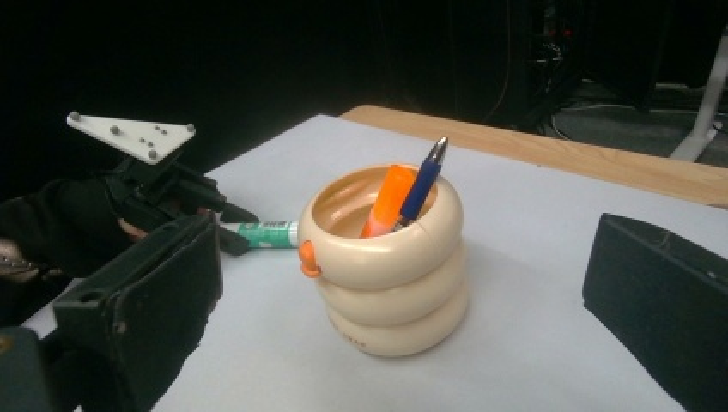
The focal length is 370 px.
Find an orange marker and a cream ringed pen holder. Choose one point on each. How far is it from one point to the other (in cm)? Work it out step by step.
Orange marker: pixel (400, 175), depth ~ 24.2 cm
Cream ringed pen holder: pixel (390, 277), depth ~ 19.8 cm
Gap across the image ~ 5.8 cm
Depth gap = 24.2 - 19.8 = 4.4 cm
Total distance = sqrt(gap across the image**2 + depth gap**2) = sqrt(5.8**2 + 4.4**2) = 7.3 cm
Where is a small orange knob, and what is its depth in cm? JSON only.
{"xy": [309, 268], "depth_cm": 21.3}
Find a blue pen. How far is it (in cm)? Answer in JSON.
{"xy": [431, 167], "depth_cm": 22.0}
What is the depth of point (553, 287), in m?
0.26
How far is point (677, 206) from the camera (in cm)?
30.2
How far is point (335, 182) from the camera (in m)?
0.26
